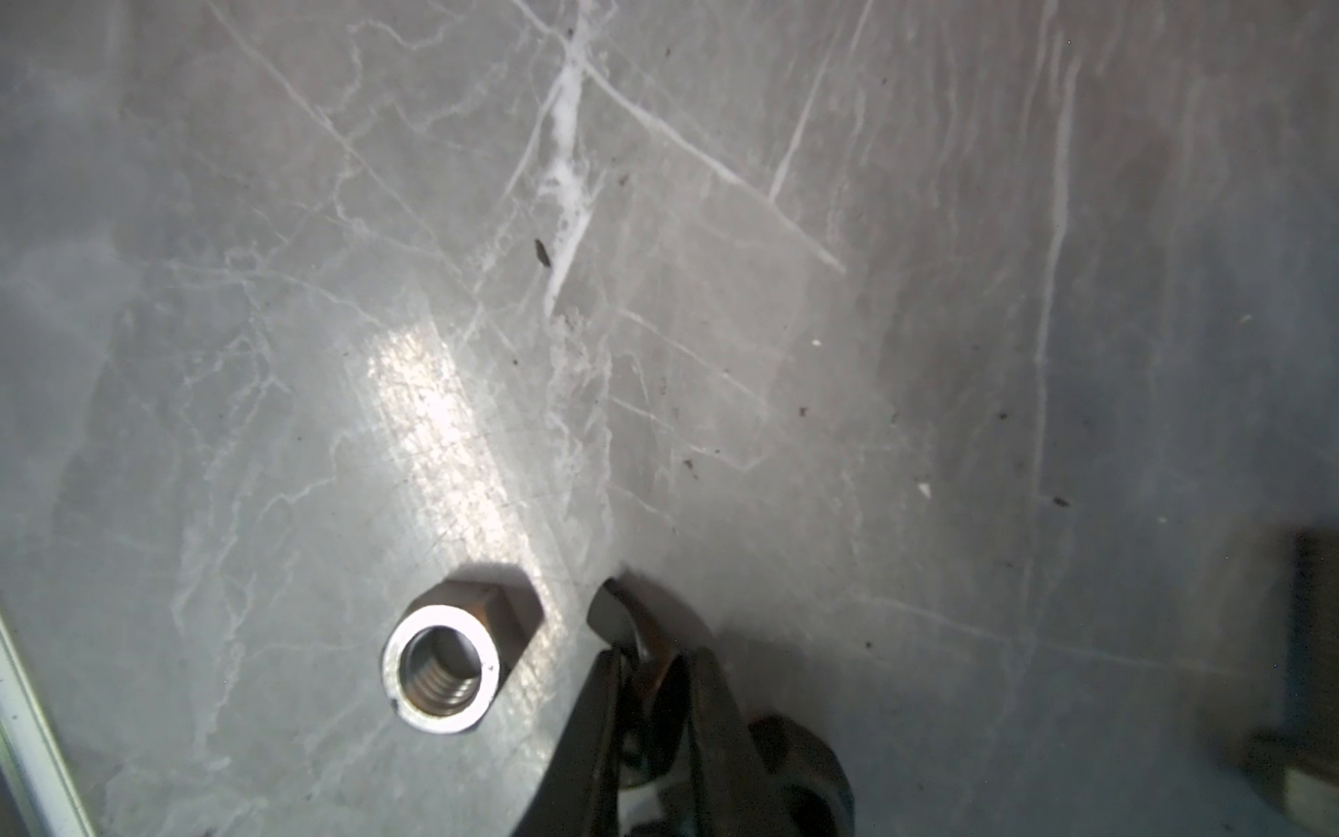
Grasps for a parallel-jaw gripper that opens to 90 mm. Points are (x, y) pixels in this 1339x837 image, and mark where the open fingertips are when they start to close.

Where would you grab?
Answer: [[387, 557], [543, 730]]

